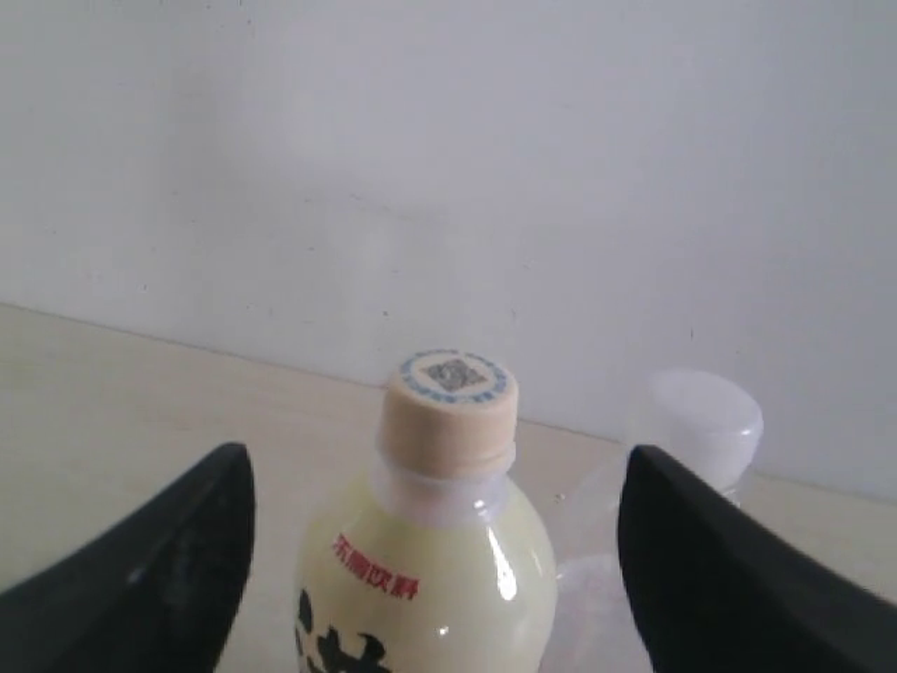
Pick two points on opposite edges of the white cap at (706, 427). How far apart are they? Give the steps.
Actual size ≈ 9.3 cm
Opposite edges: (637, 395), (754, 450)
Size in pixels = √((754 − 637)² + (450 − 395)²) = 129 px
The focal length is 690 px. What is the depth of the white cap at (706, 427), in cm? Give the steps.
Distance = focal length × actual size ÷ size in pixels = 690 × 9.3 ÷ 129 = 49.7 cm
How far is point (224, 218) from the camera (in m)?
0.54
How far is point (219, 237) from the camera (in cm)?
54.4
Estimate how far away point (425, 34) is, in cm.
44.8
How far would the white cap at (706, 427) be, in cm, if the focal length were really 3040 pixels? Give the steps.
Distance = focal length × actual size ÷ size in pixels = 3040 × 9.3 ÷ 129 = 219.2 cm
